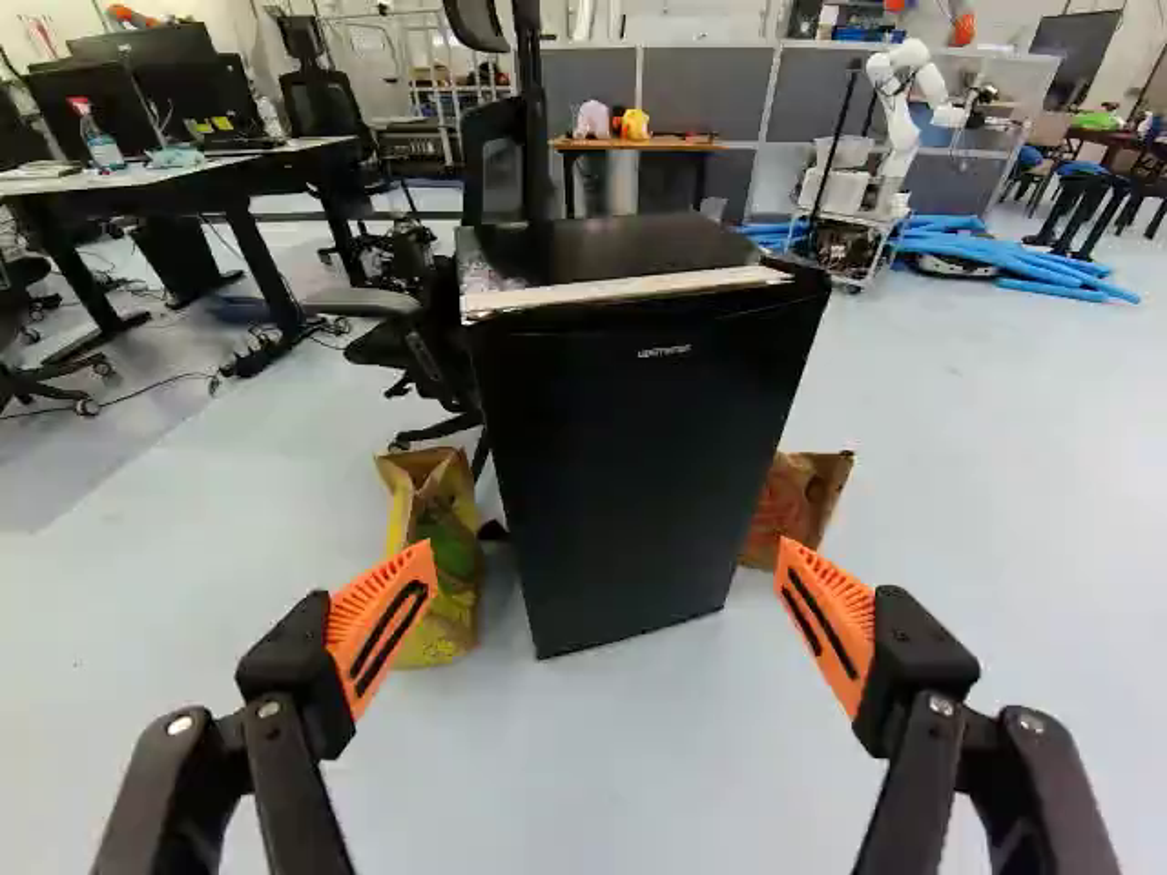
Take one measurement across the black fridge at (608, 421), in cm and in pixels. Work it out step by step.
Real size ≈ 45.1 cm
Opposite edges: (491, 445), (797, 384)
Size in pixels = √((797 - 491)² + (445 - 384)²) = 312 px
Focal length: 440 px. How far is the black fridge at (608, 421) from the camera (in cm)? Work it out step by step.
Distance from the camera = focal length × real size / size in pixels = 440 × 45.1 / 312 = 63.6 cm
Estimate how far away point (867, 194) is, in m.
2.474
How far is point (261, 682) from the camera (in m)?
0.103
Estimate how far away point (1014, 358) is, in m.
2.036
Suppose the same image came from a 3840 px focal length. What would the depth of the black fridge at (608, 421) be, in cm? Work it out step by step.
Distance from the camera = focal length × real size / size in pixels = 3840 × 45.1 / 312 = 555.1 cm
